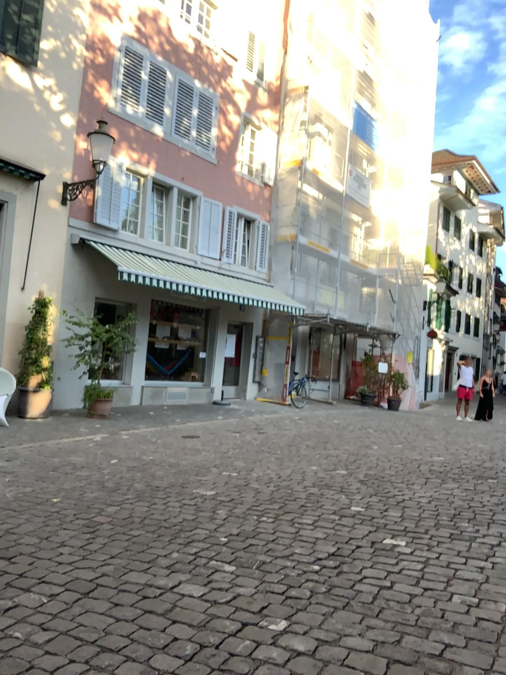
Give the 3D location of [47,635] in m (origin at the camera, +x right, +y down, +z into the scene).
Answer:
(-0.90, 1.34, 2.48)

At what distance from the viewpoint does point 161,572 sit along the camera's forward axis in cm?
318

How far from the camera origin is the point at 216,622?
258cm

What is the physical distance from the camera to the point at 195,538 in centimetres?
375

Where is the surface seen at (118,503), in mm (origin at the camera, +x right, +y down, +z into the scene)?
(-1056, 1372, 4453)

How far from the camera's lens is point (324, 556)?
344cm

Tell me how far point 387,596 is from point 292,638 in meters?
0.69

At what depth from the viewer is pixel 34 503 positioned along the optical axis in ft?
14.4

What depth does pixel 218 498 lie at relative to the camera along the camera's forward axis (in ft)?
15.3

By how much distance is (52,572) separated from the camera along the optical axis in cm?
318

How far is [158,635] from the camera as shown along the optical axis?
8.07 feet

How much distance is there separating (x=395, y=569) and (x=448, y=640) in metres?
0.86

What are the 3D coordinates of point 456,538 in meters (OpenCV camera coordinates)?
(1.39, 1.42, 3.85)

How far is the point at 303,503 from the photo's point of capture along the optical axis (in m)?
4.57
